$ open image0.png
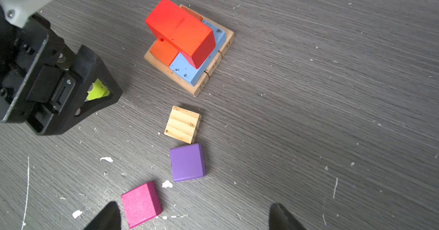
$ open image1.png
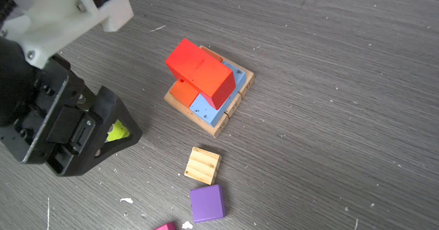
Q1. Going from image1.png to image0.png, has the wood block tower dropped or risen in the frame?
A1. risen

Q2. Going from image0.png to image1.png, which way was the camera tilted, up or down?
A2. up

